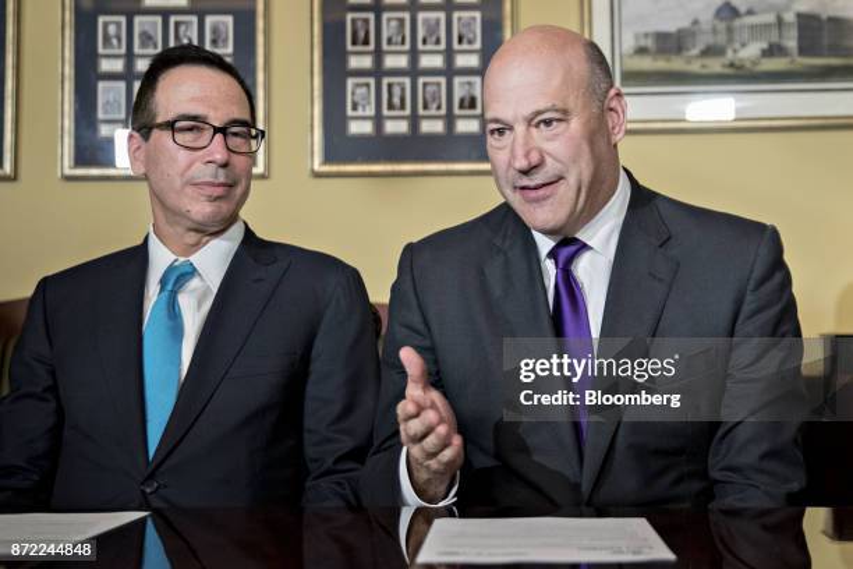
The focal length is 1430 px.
> camera to the white paper document near 544,540 distance pls
About 1.21 meters
> Please tell me how long the black eyeglasses near 206,134 is.
About 0.16 meters
> Checking: how far is the bald man near 595,294 from the white dress shirt near 588,283?
About 0.02 meters
